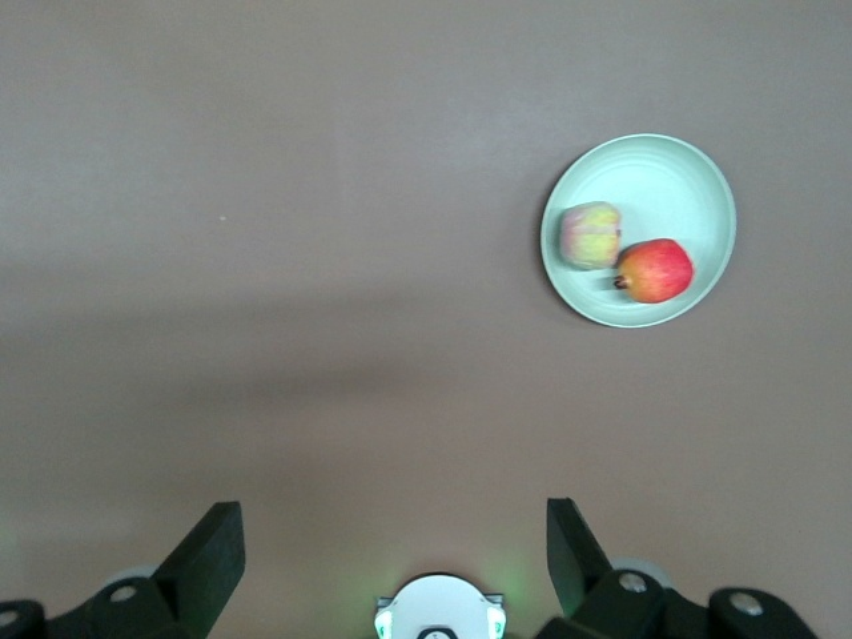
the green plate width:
22.9 cm
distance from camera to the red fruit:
55.4 cm
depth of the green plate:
61.4 cm
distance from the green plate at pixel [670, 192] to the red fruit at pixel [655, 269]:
12.5 cm
